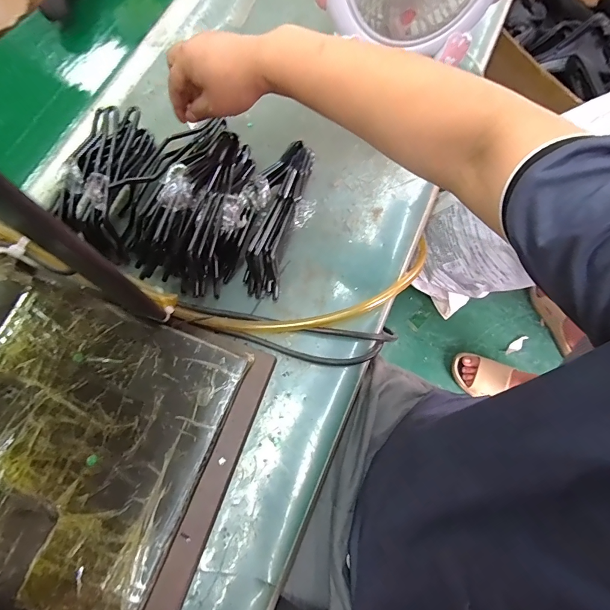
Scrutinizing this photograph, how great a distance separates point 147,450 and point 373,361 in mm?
338

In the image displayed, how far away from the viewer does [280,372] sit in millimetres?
448

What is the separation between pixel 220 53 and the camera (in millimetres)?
349

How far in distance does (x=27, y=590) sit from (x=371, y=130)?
551 millimetres

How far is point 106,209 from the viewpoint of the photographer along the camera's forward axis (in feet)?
1.483

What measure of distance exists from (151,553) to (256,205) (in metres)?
0.386

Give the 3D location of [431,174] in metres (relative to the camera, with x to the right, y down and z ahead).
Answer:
(0.115, -0.118, 0.331)

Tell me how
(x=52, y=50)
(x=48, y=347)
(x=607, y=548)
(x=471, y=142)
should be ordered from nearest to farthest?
(x=607, y=548)
(x=471, y=142)
(x=48, y=347)
(x=52, y=50)

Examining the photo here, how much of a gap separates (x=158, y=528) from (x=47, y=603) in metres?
0.119

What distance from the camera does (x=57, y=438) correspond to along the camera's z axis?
392 mm

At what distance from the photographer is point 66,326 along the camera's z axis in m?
0.431

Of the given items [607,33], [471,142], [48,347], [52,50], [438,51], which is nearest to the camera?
[471,142]

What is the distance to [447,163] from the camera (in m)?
0.311

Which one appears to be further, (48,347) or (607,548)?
(48,347)

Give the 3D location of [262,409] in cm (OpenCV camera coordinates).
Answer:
(-5.0, 12.4, 43.4)

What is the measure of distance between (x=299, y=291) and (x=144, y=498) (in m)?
0.290

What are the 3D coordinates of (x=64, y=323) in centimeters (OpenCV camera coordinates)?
(-28.4, 2.2, 43.2)

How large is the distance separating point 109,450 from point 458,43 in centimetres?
70.4

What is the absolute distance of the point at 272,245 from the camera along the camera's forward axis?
0.455 m

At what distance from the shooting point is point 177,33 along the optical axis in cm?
60.9

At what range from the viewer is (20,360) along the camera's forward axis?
418mm

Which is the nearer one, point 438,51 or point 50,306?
point 50,306

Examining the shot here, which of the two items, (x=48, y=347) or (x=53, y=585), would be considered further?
(x=48, y=347)
